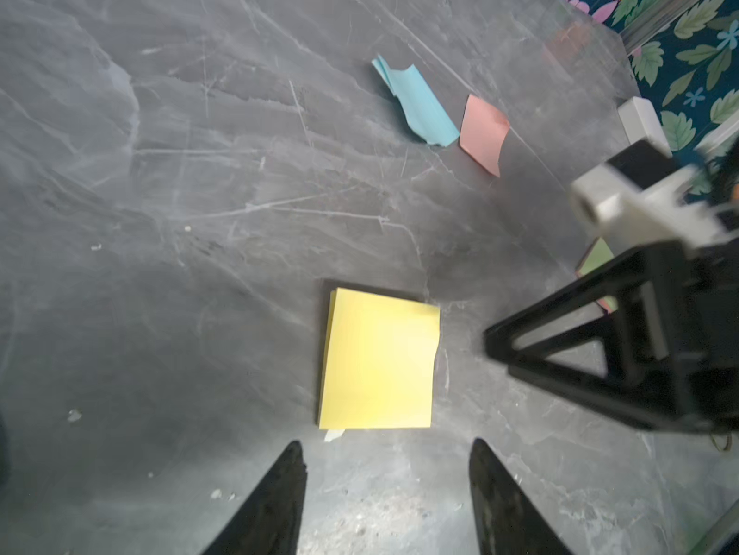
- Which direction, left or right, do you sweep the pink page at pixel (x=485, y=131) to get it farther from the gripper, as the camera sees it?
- Right
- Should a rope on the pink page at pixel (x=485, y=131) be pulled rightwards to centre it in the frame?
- No
